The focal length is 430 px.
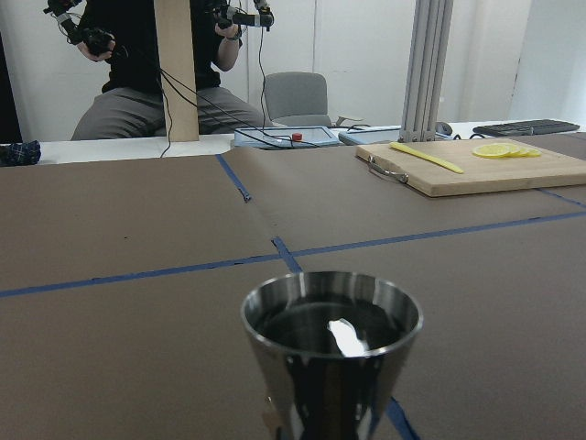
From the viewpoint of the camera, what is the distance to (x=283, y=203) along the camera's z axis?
534mm

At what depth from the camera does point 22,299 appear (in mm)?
329

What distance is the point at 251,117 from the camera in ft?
5.064

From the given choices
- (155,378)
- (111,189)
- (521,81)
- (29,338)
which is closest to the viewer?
(155,378)

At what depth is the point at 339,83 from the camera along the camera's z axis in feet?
9.157

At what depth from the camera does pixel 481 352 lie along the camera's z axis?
281mm

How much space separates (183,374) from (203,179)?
0.400 meters

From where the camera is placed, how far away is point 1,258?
38.9cm

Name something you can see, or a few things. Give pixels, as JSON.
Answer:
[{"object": "jigger", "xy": [330, 353]}]

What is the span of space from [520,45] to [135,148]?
2.194 m

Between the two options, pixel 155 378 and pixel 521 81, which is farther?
pixel 521 81

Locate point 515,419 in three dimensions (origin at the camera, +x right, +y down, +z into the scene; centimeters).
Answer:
(12.1, 10.7, 23.0)

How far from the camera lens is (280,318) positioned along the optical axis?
0.193 meters

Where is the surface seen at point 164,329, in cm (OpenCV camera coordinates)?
(-9.1, 7.5, 29.9)

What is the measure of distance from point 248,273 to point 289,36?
2483 mm

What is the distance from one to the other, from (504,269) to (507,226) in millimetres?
109

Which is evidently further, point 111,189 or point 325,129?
point 325,129

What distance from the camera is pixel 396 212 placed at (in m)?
0.510
